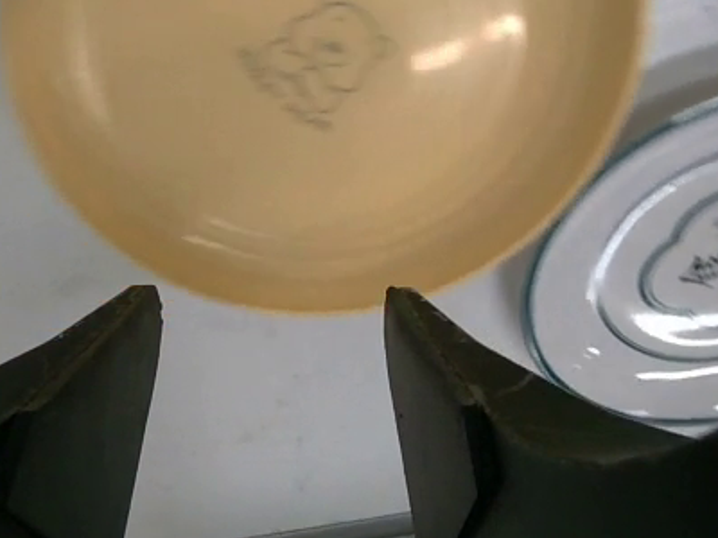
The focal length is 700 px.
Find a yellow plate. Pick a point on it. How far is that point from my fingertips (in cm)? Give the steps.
Where the fingertips would meet: pixel (266, 300), depth ~ 14.9 cm
Yellow plate: pixel (325, 36), depth ~ 23.1 cm
Forward = object depth - fingertip depth = 23.1 - 14.9 = 8.2 cm
Right of the fingertips ~ 1.6 cm
Down from the fingertips ~ -7.8 cm
Distance = sqrt(forward**2 + right**2 + down**2) = sqrt(8.2**2 + 1.6**2 + (-7.8)**2) = 11.4 cm
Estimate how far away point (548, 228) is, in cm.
27.4
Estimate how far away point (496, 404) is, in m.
0.083
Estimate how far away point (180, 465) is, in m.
0.387
